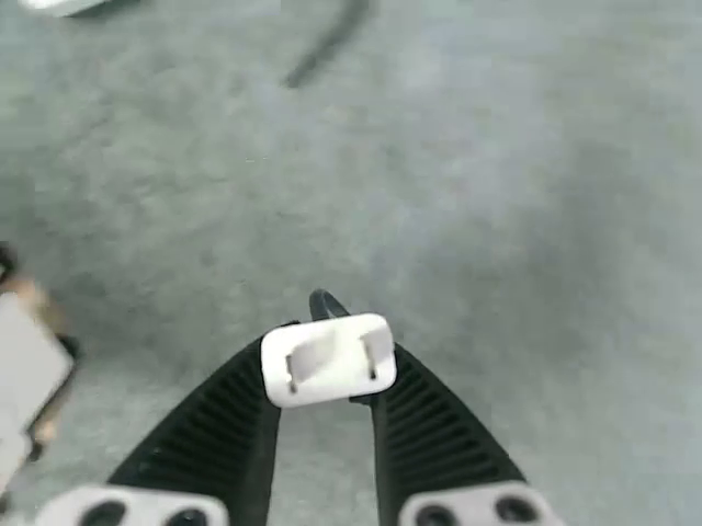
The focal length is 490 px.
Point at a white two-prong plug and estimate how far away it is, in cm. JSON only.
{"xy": [337, 358], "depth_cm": 10.7}
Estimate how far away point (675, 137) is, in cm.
24.0
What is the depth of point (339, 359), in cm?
10.7
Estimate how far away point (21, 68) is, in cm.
19.2
